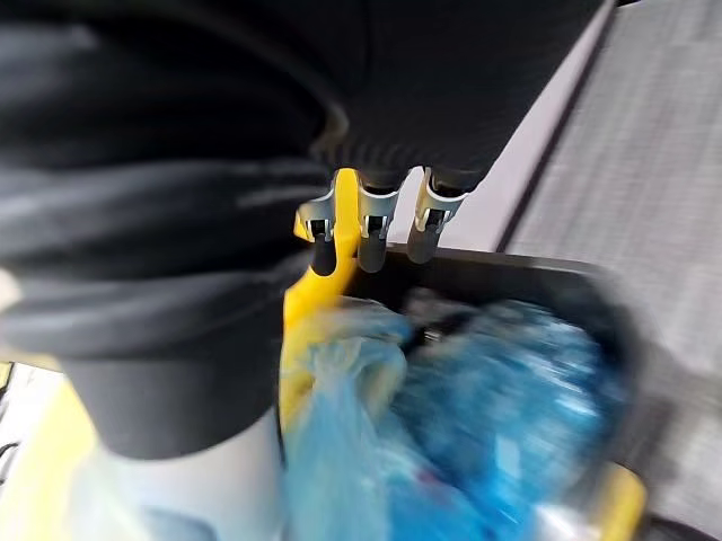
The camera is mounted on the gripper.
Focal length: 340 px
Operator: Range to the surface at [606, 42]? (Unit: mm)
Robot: around 761 mm
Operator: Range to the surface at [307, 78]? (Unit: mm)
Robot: around 48 mm
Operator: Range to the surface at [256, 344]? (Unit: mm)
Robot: around 62 mm
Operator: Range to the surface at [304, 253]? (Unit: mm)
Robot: around 63 mm
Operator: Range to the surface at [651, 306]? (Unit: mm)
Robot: around 518 mm
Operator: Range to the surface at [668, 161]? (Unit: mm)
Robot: around 584 mm
